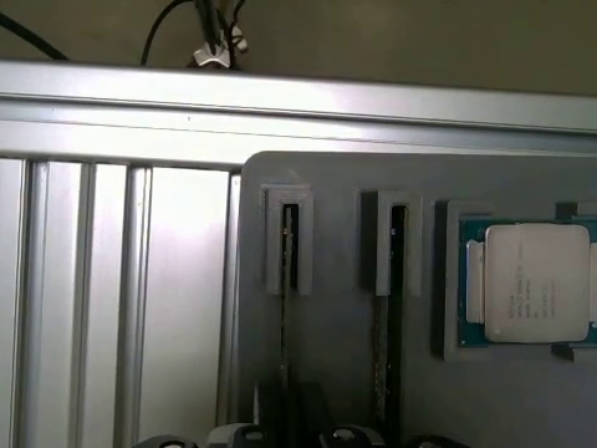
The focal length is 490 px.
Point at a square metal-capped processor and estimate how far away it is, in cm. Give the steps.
Location: (537, 260)
Opposite edges: (537, 223), (537, 342)
Span in the image = 342 - 223 = 119 px
Real span ≈ 4.2 cm
Distance from the camera = focal length × real span / span in the image = 490 × 4.2 / 119 = 17.3 cm
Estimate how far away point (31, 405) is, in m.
0.190
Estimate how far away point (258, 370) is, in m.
0.182
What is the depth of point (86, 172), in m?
0.191
